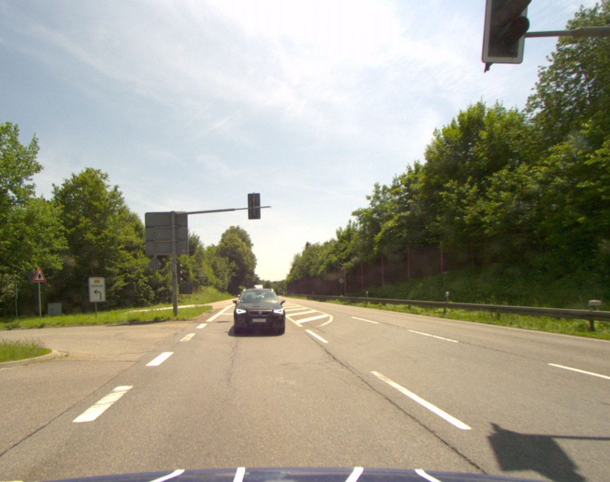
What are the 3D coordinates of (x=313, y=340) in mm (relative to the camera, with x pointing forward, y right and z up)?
(10571, 179, -3073)

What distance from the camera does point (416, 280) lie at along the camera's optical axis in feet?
104

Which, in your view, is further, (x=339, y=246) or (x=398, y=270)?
(x=339, y=246)

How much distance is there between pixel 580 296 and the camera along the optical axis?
16549 millimetres

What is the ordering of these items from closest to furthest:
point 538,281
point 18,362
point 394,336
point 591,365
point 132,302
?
point 18,362 < point 591,365 < point 394,336 < point 538,281 < point 132,302

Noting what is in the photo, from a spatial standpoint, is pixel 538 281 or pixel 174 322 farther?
pixel 538 281

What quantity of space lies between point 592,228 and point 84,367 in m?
19.3

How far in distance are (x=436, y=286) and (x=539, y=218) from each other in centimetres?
879

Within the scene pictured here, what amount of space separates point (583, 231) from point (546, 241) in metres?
1.89

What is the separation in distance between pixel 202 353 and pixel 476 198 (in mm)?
21541

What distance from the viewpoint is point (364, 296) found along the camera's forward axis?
38.6m

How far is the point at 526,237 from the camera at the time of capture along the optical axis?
74.3ft

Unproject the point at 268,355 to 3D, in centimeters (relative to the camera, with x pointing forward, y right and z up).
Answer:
(819, -94, -280)

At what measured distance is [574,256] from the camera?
18591 mm

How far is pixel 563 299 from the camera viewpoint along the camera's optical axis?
1719 cm

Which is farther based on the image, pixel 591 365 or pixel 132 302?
pixel 132 302

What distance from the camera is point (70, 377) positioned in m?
5.73

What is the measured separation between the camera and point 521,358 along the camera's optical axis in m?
8.82

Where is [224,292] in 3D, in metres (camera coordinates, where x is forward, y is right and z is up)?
(75.06, -18.42, -11.46)

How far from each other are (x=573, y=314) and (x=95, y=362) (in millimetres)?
15052

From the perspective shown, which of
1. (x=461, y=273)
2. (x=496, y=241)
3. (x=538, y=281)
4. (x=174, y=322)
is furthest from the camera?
(x=461, y=273)

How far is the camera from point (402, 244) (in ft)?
107

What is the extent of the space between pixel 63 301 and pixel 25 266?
16.0ft
